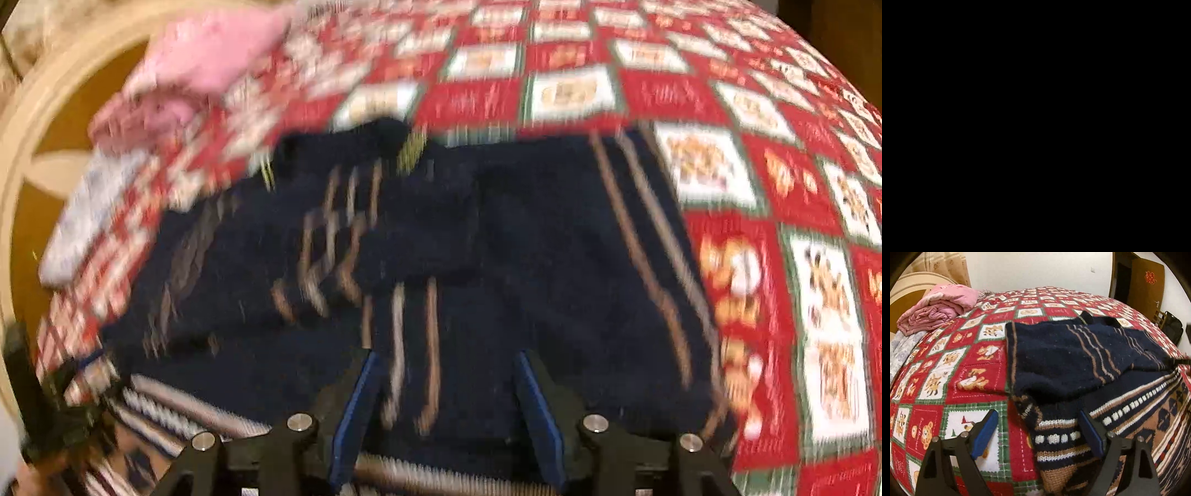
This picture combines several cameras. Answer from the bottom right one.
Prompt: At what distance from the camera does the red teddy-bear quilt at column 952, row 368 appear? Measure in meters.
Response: Somewhere near 0.169 meters.

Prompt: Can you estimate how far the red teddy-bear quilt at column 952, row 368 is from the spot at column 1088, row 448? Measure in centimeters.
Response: About 23.5 centimeters.

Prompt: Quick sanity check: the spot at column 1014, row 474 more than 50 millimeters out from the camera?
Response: yes

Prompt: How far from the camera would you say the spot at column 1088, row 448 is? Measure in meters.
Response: 0.084 meters, roughly.

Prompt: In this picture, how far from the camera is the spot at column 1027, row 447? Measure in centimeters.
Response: I'd estimate 9.7 centimeters.

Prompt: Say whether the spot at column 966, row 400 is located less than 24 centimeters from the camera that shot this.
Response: yes

